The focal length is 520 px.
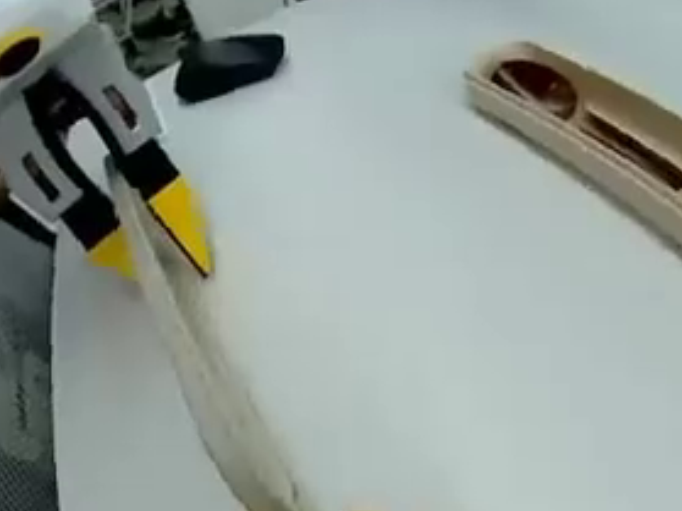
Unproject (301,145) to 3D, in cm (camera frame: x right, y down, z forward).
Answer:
(-2.3, -6.7, 30.8)

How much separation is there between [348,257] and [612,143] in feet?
0.452

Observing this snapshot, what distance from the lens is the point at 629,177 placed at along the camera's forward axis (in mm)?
190

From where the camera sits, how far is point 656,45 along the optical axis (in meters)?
0.285

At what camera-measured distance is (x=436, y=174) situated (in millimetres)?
253

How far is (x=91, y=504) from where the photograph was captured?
0.177 m

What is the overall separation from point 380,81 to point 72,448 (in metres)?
0.286

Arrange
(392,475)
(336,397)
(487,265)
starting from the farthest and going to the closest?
(487,265), (336,397), (392,475)

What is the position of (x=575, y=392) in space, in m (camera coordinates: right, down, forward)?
(0.080, 0.045, 0.157)

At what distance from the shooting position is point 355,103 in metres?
0.324

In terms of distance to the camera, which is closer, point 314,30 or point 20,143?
point 20,143

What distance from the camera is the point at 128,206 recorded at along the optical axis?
0.647 feet

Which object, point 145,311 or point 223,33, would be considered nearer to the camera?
point 145,311

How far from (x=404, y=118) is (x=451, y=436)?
0.194 m

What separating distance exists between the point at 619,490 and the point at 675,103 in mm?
219

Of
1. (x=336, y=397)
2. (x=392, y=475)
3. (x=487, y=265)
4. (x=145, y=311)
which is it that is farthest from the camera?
(x=145, y=311)

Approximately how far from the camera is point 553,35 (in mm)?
323

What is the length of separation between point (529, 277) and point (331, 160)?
138 mm

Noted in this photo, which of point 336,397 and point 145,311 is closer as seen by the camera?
point 336,397

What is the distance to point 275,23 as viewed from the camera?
49.2 centimetres

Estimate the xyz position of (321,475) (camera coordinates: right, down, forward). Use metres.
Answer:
(-0.006, 0.074, 0.164)

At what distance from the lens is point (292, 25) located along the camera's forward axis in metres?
0.468

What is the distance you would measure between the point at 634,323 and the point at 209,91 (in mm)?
351
